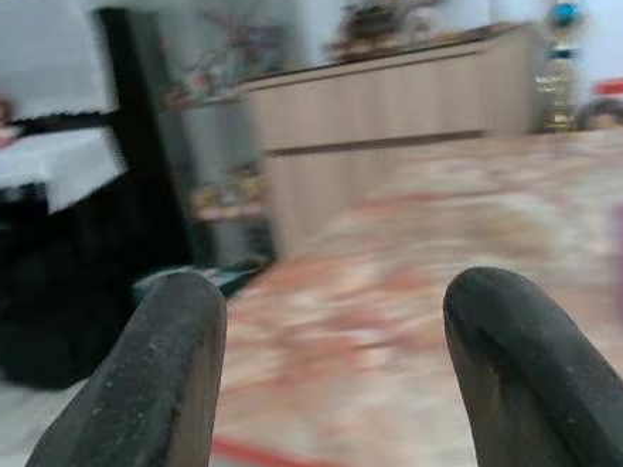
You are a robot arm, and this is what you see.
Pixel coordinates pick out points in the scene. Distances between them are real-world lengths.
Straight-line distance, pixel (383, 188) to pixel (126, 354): 0.777 m.
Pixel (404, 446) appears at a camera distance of 0.311 m.
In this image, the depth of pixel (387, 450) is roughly 0.311 m.
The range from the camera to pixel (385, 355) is 0.401 m.
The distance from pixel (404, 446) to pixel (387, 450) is 0.010 m.
